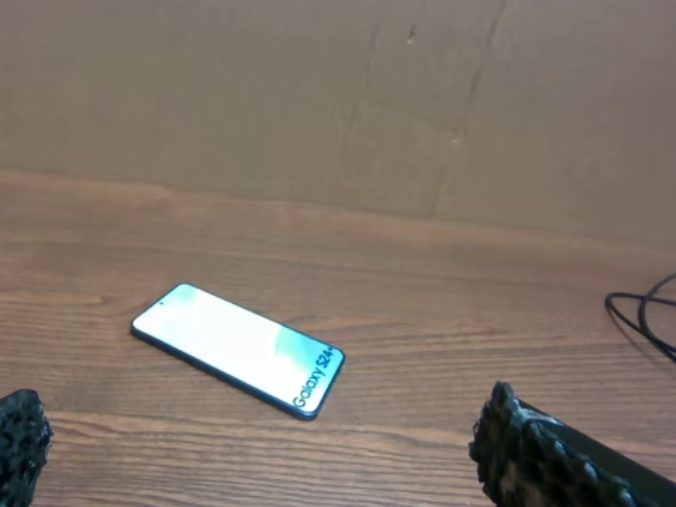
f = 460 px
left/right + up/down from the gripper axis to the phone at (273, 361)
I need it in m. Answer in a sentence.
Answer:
Move 0.003 m to the right and 0.150 m down.
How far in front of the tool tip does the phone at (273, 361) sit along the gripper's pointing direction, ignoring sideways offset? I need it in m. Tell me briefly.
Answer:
About 0.201 m.
